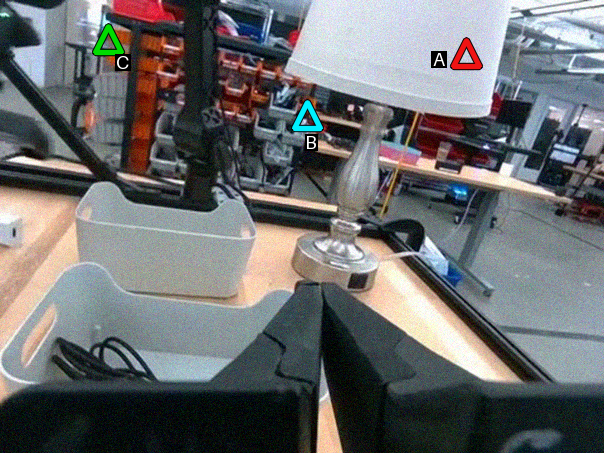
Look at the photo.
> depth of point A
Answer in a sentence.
The range from the camera to point A is 0.42m.
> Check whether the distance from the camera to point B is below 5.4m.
Yes
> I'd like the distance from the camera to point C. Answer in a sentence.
From the viewpoint of this photo, point C is 2.42m away.
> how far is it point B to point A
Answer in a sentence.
Measured in 3D, the distance from point B to point A is 1.86m.
